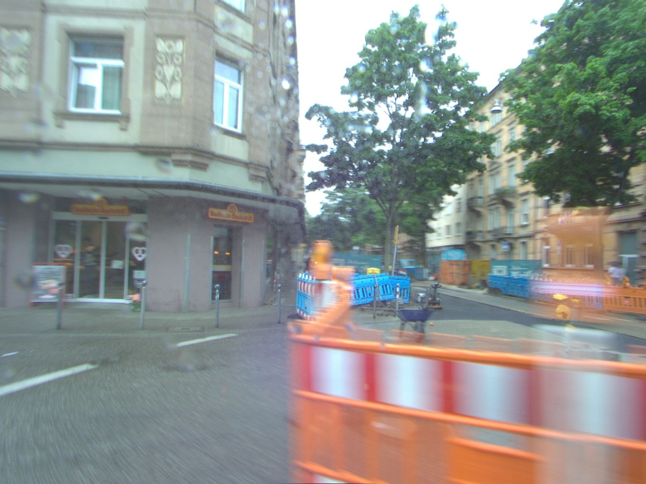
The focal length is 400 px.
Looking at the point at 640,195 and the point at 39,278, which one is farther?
the point at 640,195

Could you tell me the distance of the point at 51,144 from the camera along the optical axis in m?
10.6

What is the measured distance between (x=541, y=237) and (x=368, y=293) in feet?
76.0

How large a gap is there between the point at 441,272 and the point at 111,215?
29.6 metres

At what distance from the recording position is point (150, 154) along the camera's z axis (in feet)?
35.2

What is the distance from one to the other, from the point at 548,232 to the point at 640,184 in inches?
346

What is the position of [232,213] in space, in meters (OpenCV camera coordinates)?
(-2.61, -0.80, 11.46)

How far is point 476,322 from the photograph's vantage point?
1125cm

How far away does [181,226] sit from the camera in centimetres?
1059

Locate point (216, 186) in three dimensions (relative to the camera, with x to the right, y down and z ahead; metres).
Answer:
(-3.03, -1.52, 11.36)

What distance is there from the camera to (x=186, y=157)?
421 inches

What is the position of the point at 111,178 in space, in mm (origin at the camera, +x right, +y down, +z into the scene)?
(-5638, -1636, 10657)

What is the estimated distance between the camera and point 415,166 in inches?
778

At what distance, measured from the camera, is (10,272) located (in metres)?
10.4

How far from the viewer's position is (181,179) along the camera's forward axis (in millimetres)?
10740

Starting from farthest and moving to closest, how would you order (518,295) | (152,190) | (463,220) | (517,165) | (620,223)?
(463,220), (517,165), (620,223), (518,295), (152,190)

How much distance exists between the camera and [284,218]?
15.2m

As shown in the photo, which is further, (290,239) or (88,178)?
(290,239)

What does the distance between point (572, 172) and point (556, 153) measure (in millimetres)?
4225

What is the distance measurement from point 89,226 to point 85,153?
24.6 ft

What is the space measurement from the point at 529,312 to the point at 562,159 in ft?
23.0

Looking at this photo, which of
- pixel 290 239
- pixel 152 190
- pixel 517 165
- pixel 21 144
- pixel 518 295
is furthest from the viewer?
pixel 517 165

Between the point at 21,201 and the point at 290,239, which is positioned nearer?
the point at 21,201
